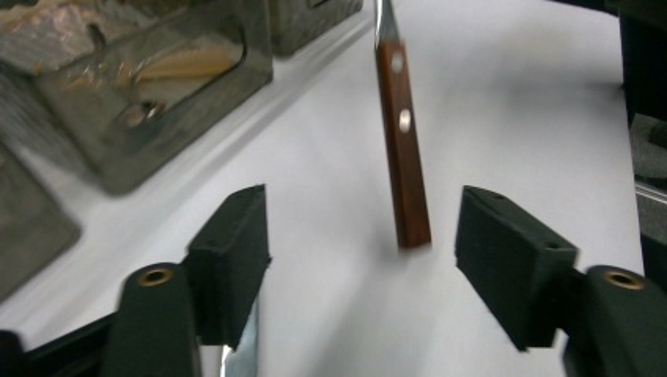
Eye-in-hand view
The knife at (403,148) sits 14 cm from the camera.
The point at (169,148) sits 20 cm from the camera.
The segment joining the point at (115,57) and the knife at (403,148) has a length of 13 cm.
